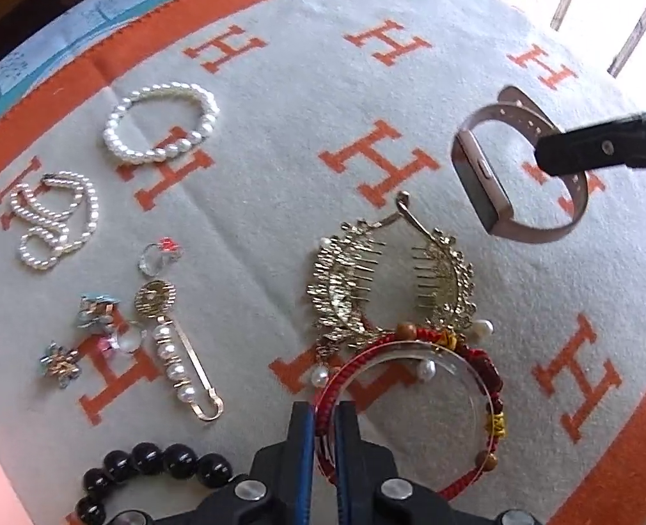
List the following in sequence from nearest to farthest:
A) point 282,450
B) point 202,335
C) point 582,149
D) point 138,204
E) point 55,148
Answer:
point 282,450 < point 582,149 < point 202,335 < point 138,204 < point 55,148

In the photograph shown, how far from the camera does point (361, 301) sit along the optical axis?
17.3cm

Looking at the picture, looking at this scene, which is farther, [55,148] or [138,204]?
[55,148]

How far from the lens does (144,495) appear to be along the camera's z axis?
0.460ft

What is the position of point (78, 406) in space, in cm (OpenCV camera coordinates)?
(-12.0, 6.7, 15.5)

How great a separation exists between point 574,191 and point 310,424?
151mm

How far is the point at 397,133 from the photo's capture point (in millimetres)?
210

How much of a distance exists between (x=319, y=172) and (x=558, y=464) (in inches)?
7.39

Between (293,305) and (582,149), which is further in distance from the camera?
(293,305)

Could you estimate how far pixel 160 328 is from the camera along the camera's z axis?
0.543ft

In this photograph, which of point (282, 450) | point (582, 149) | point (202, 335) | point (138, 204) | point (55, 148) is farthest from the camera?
point (55, 148)

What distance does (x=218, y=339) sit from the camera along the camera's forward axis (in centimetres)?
16.8

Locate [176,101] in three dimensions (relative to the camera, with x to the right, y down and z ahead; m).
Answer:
(-0.093, -0.105, 0.226)

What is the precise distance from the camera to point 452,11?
10.43 inches

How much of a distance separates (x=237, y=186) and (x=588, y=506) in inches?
9.56

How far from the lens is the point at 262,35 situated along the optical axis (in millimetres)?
250

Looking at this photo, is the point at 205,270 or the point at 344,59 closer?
the point at 205,270

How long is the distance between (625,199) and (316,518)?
255 millimetres

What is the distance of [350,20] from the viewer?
10.05 inches

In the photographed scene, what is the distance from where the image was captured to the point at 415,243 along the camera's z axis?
18.3 centimetres

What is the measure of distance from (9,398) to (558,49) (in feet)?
1.508

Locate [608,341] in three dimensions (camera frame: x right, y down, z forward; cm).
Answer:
(14.9, 3.7, 16.2)

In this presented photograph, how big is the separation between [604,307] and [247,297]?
184 millimetres
